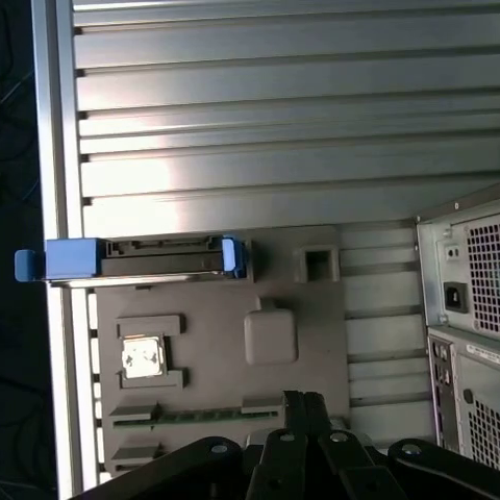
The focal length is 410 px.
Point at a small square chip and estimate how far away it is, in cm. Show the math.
Location: (142, 357)
Endpoints: (122, 359), (163, 355)
Size in pixels = sqrt((163 - 122)**2 + (359 - 355)**2) = 41 px
Real size ~ 3.5 cm
Distance from the camera = focal length * real size / size in pixels = 410 * 3.5 / 41 = 35.0 cm
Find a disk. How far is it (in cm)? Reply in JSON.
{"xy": [163, 257], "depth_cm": 21.8}
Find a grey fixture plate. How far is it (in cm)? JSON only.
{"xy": [220, 314], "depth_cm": 36.5}
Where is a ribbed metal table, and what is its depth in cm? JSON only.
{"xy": [302, 126], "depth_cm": 37.8}
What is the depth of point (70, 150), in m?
0.37
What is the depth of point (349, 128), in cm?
37.9
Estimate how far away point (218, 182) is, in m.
0.38
